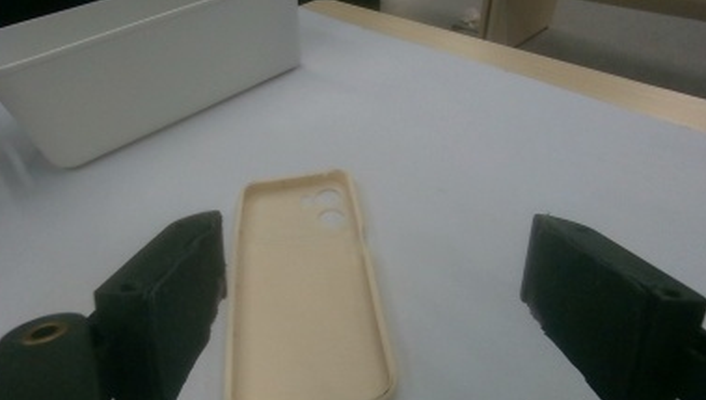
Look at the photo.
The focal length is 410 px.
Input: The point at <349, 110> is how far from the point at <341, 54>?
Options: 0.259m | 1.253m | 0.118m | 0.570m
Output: 0.118m
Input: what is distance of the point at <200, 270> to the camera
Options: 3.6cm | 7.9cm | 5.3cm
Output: 7.9cm
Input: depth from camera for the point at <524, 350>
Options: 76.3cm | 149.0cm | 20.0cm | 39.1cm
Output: 20.0cm
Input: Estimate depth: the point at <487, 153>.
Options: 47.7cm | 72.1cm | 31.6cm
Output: 31.6cm
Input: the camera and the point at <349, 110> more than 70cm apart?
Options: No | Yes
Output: No
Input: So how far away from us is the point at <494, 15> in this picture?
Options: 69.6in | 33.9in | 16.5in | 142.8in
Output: 69.6in
